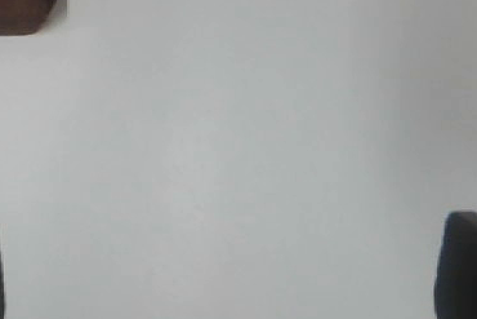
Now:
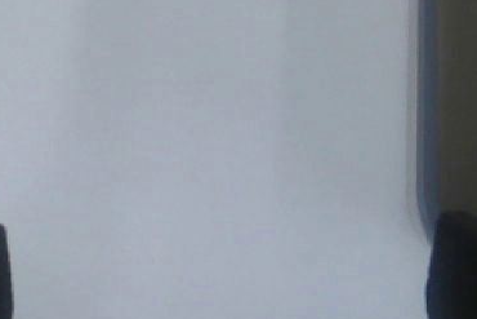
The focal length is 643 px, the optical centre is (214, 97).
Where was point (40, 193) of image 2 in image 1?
[68, 106]
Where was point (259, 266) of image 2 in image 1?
[333, 200]
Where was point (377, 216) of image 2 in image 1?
out of view
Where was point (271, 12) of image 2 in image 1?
out of view
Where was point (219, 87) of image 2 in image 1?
out of view
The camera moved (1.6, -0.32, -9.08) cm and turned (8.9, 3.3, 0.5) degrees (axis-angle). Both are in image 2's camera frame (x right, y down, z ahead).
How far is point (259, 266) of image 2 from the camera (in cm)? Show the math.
In image 1: (333, 200)
Lens distortion: small
Without the rotation = (333, 200) rotated by (-8.9, -3.3, -0.5) degrees = (300, 304)
Parallax in x = 300 − 259 = 41 px
Pixels from centre = 300 − 214 = 86 px
Depth = (focal length × move right − pixels from centre × move ahead) ÷ parallax = (643 × 1.6 − 86 × (-9.08)) ÷ 41 = (1028.8 − (-780.88)) ÷ 41 = 1809.68 ÷ 41 = 44.1 cm
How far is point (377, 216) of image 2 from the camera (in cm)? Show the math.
In image 1: out of view, so can't triangulate
Estimated depth ≈ 44.4 cm
